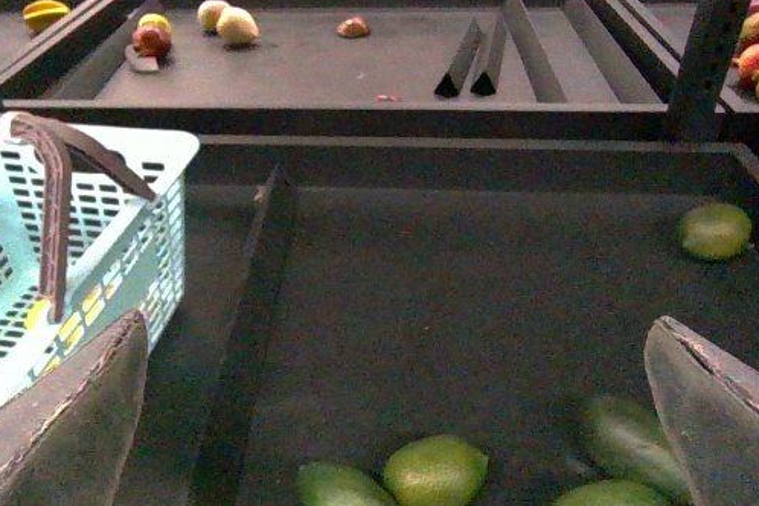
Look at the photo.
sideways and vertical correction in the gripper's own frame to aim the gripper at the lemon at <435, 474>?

59 millimetres to the right, then 342 millimetres down

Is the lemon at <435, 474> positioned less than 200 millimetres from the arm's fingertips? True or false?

false

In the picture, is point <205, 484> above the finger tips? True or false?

false

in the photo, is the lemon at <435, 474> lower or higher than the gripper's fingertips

lower

